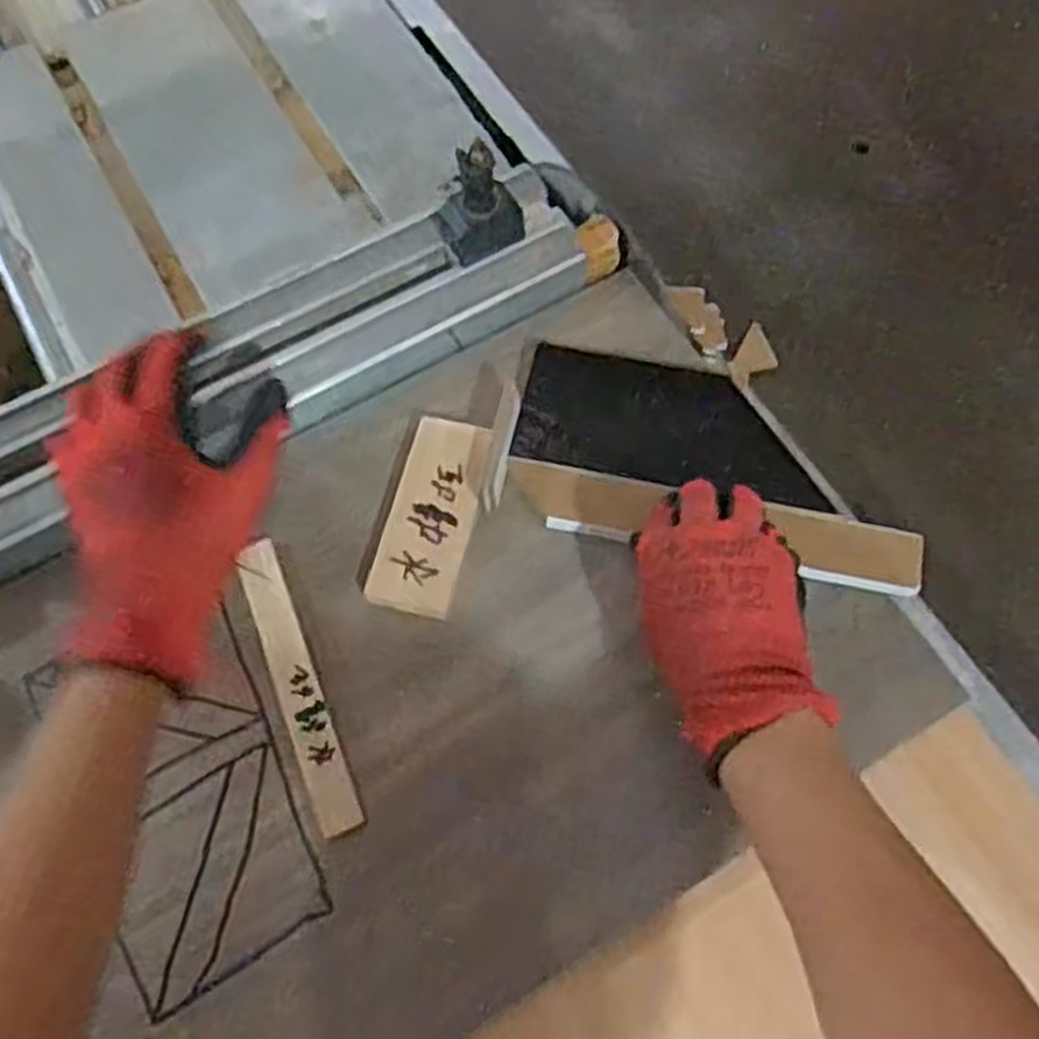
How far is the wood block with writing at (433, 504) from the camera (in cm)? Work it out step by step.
Edge pixels: (460, 420), (401, 612)
Actual size ≈ 12.3 cm
Size in the image = √((460 − 401)² + (612 − 420)²) = 201 px
Focal length ≈ 920 px
Distance = focal length × actual size / size in the image = 920 × 12.3 / 201 = 56.3 cm
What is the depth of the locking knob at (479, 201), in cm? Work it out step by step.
Edge pixels: (455, 150), (508, 247)
Actual size ≈ 7.0 cm
Size in the image = √((508 − 455)² + (247 − 150)²) = 111 px
Distance = focal length × actual size / size in the image = 920 × 7.0 / 111 = 58.0 cm
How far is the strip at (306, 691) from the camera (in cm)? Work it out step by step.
Edge pixels: (248, 546), (344, 835)
Actual size ≈ 17.4 cm
Size in the image = √((344 − 248)² + (835 − 546)²) = 305 px
Distance = focal length × actual size / size in the image = 920 × 17.4 / 305 = 52.5 cm
